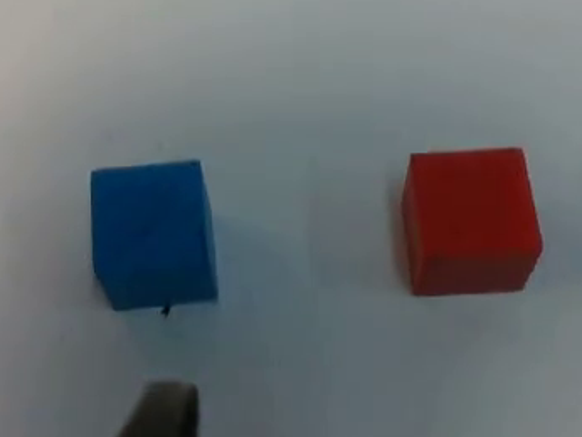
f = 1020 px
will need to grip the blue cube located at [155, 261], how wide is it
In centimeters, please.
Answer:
Side to side, the width of the blue cube located at [155, 261] is about 4.8cm.
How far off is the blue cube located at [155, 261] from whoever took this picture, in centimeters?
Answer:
The camera sees the blue cube located at [155, 261] at a depth of 40.8cm.
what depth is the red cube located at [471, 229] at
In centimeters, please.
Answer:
The distance from the camera to the red cube located at [471, 229] comes out to 40.7cm.
